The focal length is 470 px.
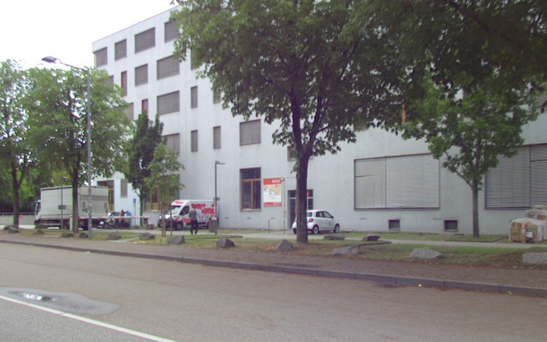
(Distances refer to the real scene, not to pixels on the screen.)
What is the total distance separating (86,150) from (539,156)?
24.5m

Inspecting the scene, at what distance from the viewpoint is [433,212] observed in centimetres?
2933

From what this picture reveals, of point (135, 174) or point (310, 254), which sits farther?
point (135, 174)

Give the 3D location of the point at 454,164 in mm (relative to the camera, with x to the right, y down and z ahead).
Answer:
(9567, -316, 25412)

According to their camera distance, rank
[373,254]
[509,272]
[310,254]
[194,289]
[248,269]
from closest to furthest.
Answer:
[194,289], [509,272], [248,269], [373,254], [310,254]

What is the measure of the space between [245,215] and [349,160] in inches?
408

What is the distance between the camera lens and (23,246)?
20.8 metres

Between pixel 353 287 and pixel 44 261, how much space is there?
10.5 metres

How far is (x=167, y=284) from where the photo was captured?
9832 mm

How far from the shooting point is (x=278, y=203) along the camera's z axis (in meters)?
36.5

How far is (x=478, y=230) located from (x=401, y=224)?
6.54 m

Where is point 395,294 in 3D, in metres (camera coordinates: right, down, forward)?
(2.23, 2.20, 8.50)

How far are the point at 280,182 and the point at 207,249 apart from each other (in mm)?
19857

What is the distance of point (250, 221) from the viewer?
3828 centimetres

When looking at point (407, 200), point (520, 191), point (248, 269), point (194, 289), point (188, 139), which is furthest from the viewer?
point (188, 139)

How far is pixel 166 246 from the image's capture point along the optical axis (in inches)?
733

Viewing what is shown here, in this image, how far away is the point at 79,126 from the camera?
29.5m

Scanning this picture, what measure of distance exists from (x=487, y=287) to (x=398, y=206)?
2238cm

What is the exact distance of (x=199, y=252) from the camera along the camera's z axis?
15664 millimetres

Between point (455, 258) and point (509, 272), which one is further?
point (455, 258)

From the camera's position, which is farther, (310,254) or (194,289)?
(310,254)

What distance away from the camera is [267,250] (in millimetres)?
15763

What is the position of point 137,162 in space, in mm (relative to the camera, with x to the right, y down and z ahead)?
(-11866, -732, 40858)
